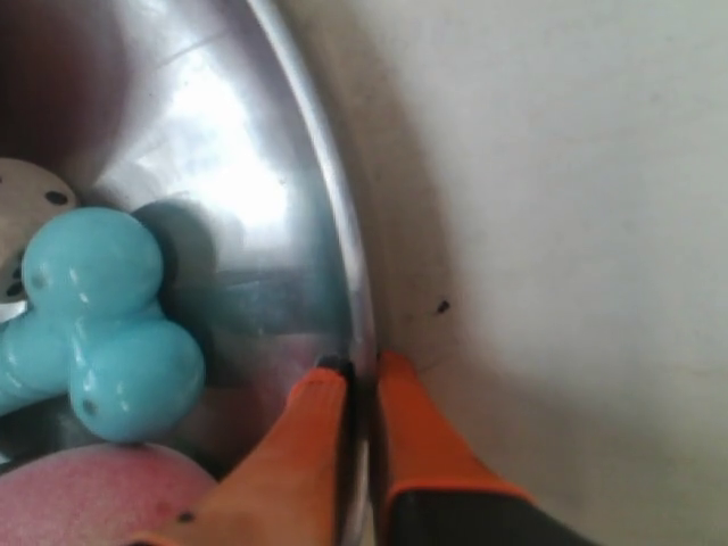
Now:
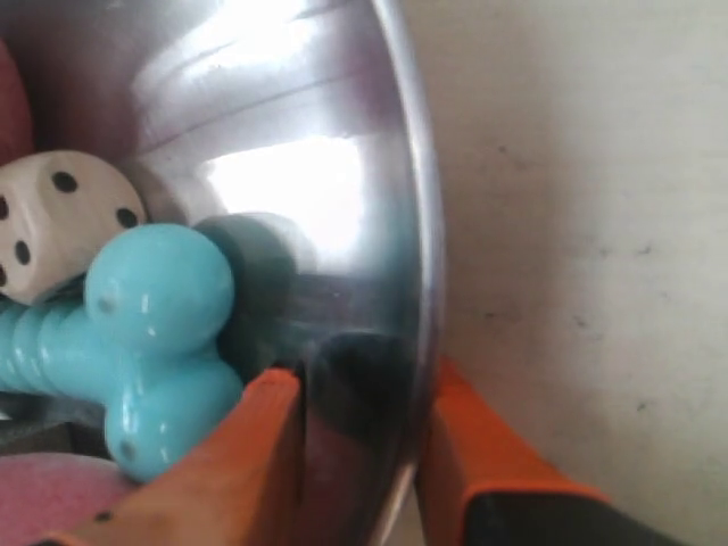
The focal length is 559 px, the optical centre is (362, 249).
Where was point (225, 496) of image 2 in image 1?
on the gripper
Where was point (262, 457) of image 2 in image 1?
on the gripper
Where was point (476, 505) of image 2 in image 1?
on the gripper
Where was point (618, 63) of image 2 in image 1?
out of view
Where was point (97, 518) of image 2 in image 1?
on the gripper
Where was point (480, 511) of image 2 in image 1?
on the gripper
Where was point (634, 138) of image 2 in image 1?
out of view
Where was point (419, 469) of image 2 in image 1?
on the gripper
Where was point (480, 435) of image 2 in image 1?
on the gripper
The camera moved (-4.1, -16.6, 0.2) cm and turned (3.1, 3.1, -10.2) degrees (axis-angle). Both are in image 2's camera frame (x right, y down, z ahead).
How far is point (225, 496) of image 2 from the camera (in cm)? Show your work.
Same point in image 1: it moves with the camera, so can't triangulate
Depth by eye: about 6.8 cm
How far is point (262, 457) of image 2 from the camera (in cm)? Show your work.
Same point in image 1: it moves with the camera, so can't triangulate
Depth by eye: about 7.8 cm
